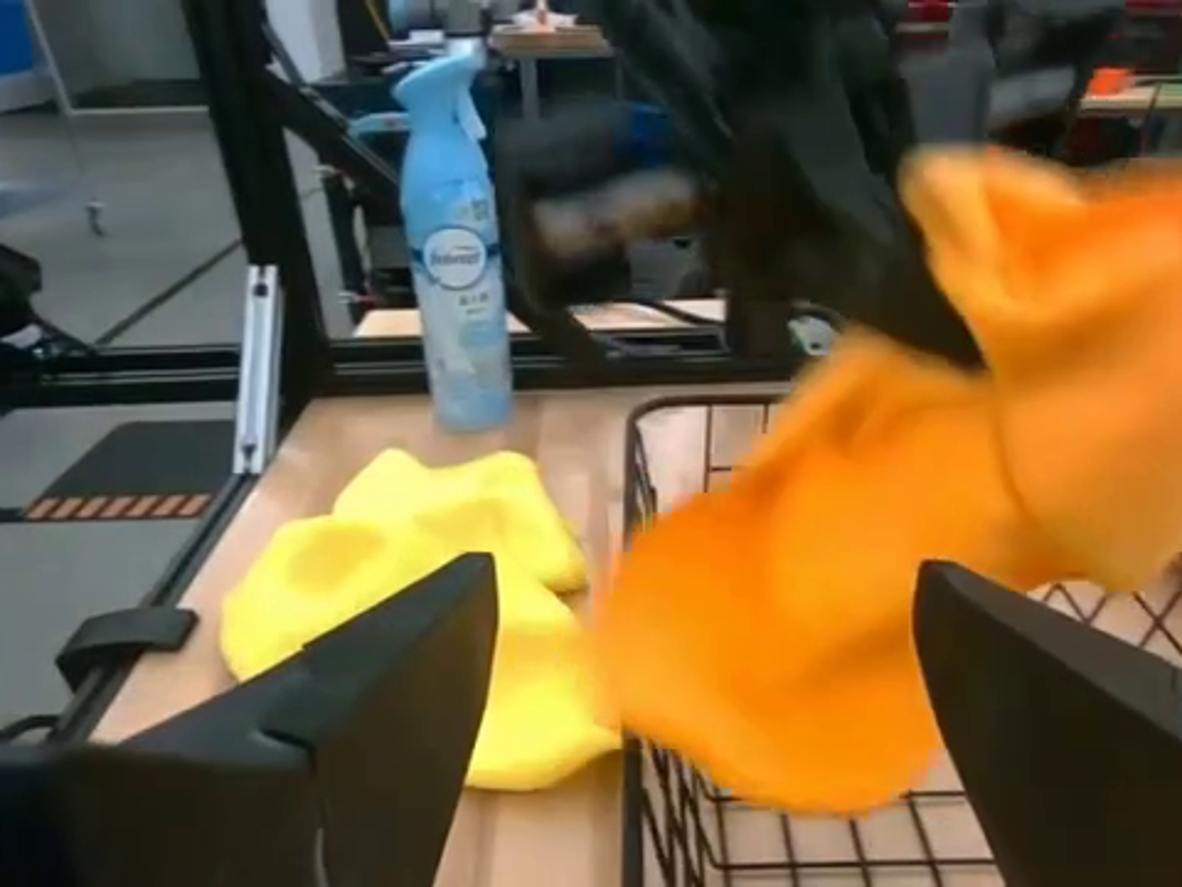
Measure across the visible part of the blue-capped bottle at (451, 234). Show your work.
Real size ≈ 23.3 cm
Edge pixels: (436, 61), (469, 429)
Size in pixels = √((469 - 436)² + (429 - 61)²) = 369 px
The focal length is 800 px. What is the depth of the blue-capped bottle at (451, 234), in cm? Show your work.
Distance from the camera = focal length · real size / size in pixels = 800 · 23.3 / 369 = 50.5 cm
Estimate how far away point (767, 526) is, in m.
0.197
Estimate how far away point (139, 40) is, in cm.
420.5
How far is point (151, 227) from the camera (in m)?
3.701
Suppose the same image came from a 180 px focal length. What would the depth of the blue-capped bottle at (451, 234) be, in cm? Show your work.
Distance from the camera = focal length · real size / size in pixels = 180 · 23.3 / 369 = 11.4 cm
